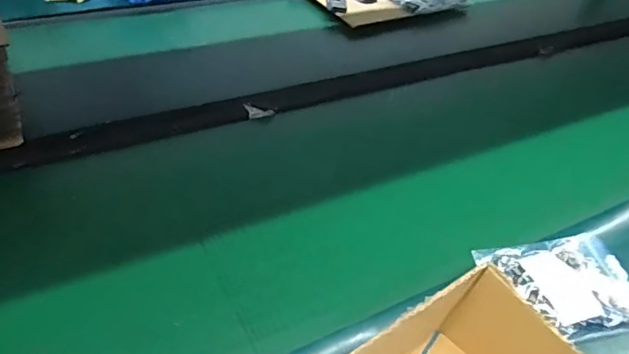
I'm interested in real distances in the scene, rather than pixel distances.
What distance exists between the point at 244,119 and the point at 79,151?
0.21m

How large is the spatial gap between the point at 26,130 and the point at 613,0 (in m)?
1.82

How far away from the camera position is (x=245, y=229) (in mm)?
494

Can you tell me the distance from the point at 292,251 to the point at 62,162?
0.880 feet

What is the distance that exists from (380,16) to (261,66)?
0.30 m

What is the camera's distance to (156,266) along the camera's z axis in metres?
0.45

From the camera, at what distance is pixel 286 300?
1.456 ft

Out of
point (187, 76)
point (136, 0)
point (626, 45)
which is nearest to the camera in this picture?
point (187, 76)

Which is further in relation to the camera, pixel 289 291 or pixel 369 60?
pixel 369 60

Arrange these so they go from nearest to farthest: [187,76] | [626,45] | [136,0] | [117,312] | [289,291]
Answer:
[117,312]
[289,291]
[187,76]
[136,0]
[626,45]

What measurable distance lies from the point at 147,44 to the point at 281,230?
49.8cm

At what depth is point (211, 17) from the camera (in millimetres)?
853

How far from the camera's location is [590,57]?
0.93m

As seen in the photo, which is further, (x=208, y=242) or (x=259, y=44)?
(x=259, y=44)

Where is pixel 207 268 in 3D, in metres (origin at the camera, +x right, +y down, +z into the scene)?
(-0.102, 0.085, 0.455)

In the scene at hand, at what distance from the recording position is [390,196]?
0.56 meters

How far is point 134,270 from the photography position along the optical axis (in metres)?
0.44

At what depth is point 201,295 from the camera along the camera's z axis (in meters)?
0.43

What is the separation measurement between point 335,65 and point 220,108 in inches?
8.61

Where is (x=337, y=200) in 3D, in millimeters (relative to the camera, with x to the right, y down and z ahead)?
(23, 25, 547)

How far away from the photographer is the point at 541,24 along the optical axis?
1361mm

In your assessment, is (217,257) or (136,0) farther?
(136,0)

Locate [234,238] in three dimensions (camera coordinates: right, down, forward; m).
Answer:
(-0.082, 0.060, 0.483)
